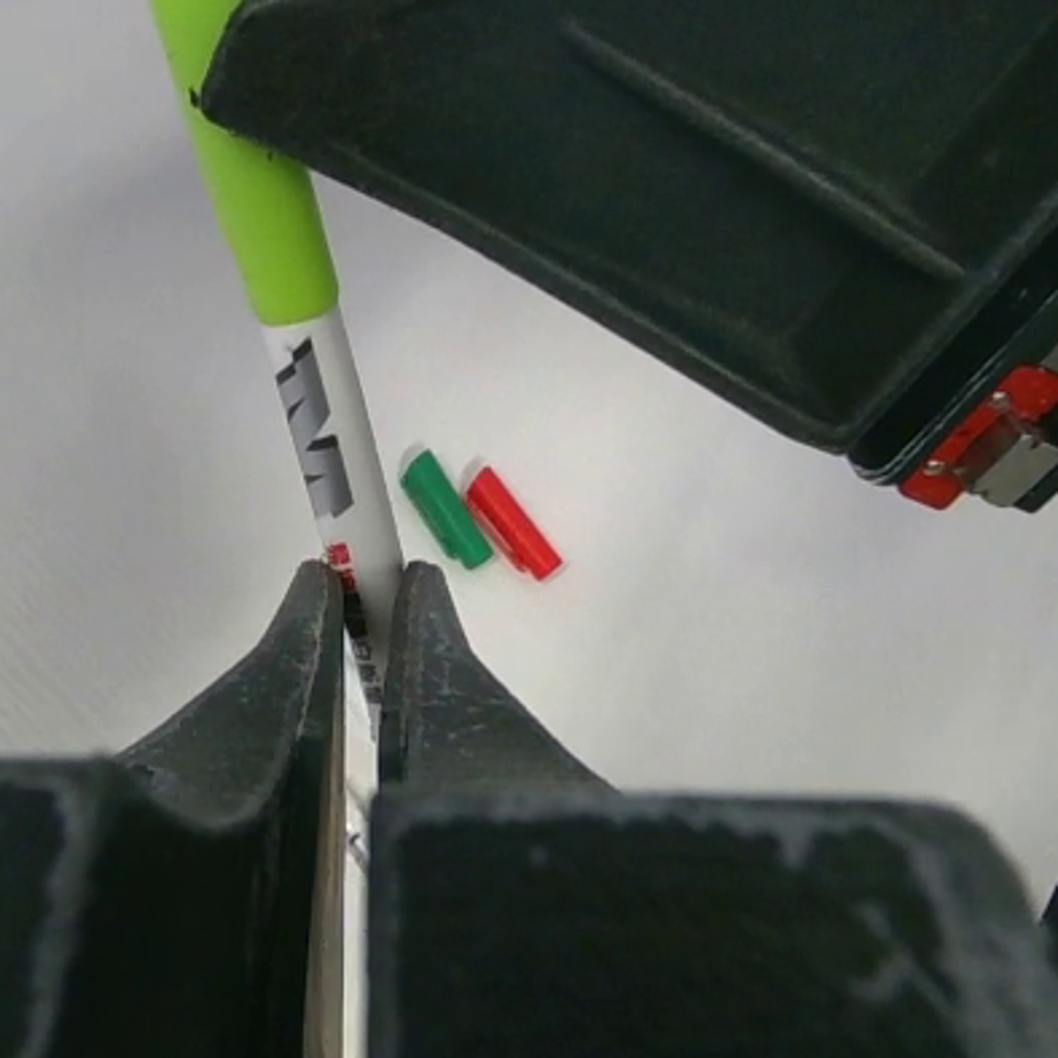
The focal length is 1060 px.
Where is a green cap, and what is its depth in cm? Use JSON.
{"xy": [444, 511], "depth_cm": 34.8}
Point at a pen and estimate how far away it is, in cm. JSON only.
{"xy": [259, 189], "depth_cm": 11.4}
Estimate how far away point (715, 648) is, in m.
0.36
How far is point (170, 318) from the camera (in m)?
0.36
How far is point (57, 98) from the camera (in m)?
0.39
